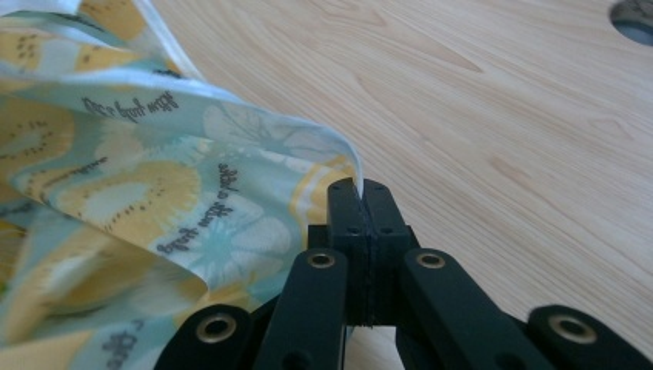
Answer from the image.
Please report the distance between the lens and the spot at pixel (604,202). The distance from the camera to the spot at pixel (604,202) is 15.8 cm.
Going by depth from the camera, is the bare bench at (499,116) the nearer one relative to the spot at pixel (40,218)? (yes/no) No.
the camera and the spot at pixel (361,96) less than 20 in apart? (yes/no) Yes.
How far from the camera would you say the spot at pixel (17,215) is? The camera sees the spot at pixel (17,215) at a depth of 15.6 cm.
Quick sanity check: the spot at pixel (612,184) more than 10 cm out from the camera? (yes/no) Yes.
